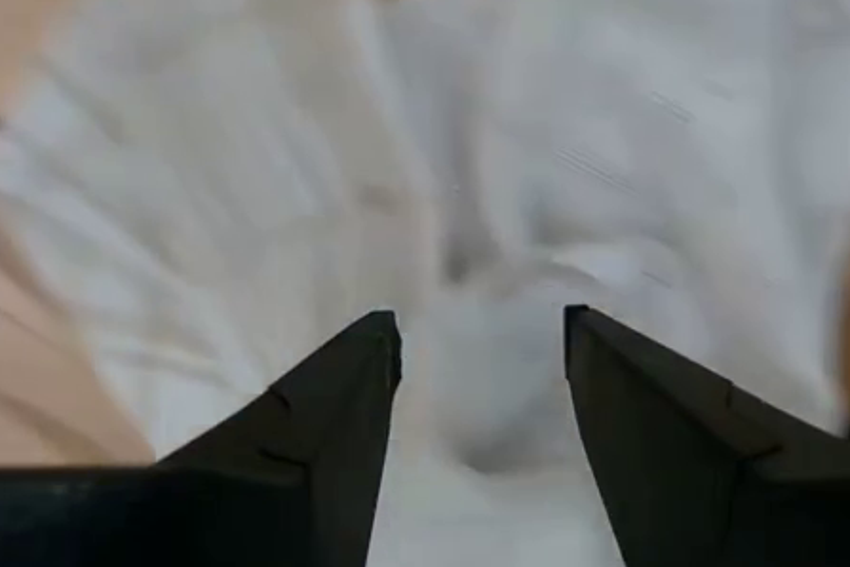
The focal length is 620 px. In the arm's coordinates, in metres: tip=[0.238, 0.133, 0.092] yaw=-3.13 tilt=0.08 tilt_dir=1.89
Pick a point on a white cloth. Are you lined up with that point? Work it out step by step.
White cloth: at (582, 120)
Where the gripper would land: (459, 191)
Gap right in the image ≈ 0.032 m
Gap up in the image ≈ 0.021 m
Image right, in the arm's axes = (cos(yaw), sin(yaw)) = (cos(-3.13), sin(-3.13)) = (-1.000, -0.012)
Image up, in the arm's axes = (-sin(yaw), cos(yaw)) = (0.012, -1.000)
Move = gap right × image right + gap up × image up = 0.032 × (-1.000, -0.012) + 0.021 × (0.012, -1.000) = (-0.032, -0.021) m
Goal = tip + move = (0.238, 0.133) + (-0.032, -0.021) = (0.206, 0.112) m
Distance to move = √((-0.032)² + (-0.021)²) = 0.038 m
Lined up (within 0.02 m)? 0.038 ≥ 0.02, so no
